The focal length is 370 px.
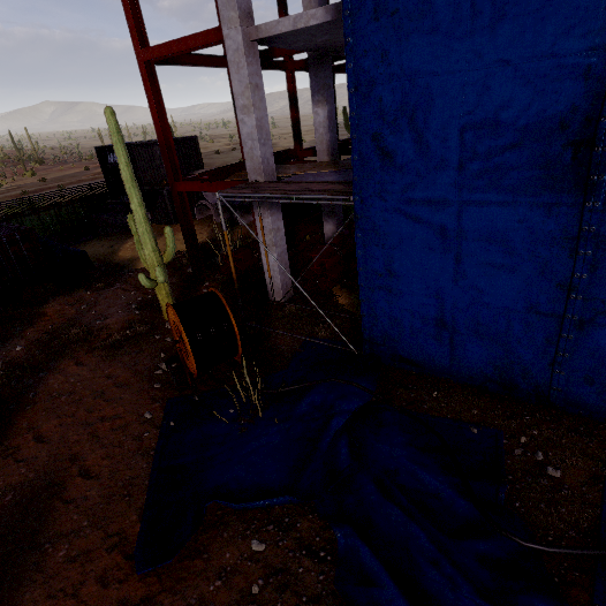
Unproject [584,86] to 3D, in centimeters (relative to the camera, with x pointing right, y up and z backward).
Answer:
(385, 296, -472)

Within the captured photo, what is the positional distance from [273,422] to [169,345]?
481 centimetres

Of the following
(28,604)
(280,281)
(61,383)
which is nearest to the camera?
(28,604)

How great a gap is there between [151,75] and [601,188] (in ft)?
41.4

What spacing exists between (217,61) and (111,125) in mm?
6256

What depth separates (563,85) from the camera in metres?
4.84

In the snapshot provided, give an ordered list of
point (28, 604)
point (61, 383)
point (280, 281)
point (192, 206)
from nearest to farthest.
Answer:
1. point (28, 604)
2. point (61, 383)
3. point (280, 281)
4. point (192, 206)

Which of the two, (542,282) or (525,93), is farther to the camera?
(542,282)

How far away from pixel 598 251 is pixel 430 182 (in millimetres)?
2818

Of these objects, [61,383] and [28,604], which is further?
[61,383]

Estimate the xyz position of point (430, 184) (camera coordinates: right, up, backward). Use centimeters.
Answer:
(230, 214, -643)

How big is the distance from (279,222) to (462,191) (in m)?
6.41

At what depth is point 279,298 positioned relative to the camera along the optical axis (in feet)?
40.9

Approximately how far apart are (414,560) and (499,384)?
12.8ft

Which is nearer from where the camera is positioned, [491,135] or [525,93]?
[525,93]

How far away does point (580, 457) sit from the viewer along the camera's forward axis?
20.2 ft

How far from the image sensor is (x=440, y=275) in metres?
7.11

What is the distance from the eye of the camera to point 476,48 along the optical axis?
5.17 metres

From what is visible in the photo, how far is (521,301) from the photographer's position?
6.50 meters

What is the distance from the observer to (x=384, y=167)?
6.74 metres

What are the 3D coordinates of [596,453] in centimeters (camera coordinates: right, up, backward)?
(488, -248, -611)

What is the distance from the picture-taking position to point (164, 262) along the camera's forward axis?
11.6m

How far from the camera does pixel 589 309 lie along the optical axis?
19.5 ft
